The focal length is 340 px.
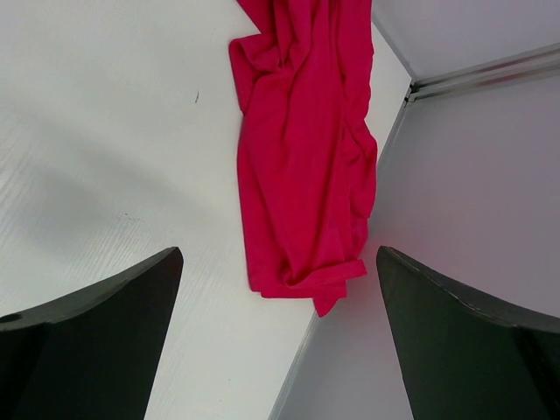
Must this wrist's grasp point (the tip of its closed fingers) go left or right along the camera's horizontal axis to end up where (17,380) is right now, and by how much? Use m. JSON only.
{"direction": "left", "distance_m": 0.045}

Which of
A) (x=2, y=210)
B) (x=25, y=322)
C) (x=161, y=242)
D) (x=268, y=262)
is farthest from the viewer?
(x=268, y=262)

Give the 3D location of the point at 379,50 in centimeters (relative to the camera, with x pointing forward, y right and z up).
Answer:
(54.0, 15.7, 26.2)

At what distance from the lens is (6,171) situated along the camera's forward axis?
0.908 feet

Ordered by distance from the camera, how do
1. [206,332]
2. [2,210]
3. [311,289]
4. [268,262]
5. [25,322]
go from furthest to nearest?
1. [311,289]
2. [268,262]
3. [206,332]
4. [2,210]
5. [25,322]

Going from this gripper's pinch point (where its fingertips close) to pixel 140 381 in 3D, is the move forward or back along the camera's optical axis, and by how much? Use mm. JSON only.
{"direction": "back", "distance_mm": 41}

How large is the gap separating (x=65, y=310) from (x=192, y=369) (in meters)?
0.344

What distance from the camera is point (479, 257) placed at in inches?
16.50

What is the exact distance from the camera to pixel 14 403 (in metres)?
0.062

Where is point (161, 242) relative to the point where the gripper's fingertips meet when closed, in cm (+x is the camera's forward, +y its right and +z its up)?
(20.5, -12.3, -1.2)

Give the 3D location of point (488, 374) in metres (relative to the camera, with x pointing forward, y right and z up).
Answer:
(0.071, 0.043, -0.033)

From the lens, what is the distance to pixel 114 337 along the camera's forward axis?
0.092 meters

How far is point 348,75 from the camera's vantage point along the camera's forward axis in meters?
0.445

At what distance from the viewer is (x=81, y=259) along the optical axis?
31.2 cm

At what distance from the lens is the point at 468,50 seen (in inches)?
20.80

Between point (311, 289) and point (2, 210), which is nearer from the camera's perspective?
point (2, 210)

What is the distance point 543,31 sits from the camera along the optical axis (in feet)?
1.499

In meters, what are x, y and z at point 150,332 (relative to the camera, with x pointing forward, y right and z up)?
(0.116, -0.045, -0.040)

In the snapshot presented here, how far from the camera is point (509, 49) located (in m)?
0.499

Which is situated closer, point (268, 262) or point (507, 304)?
point (507, 304)

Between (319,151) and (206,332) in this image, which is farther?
(319,151)

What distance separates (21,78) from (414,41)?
543mm

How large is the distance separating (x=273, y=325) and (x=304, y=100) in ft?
0.960

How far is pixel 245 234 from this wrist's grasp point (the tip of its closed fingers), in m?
0.266

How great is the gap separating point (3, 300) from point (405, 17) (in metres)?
0.617

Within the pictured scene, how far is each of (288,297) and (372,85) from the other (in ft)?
1.152

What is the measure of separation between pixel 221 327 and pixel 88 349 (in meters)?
0.340
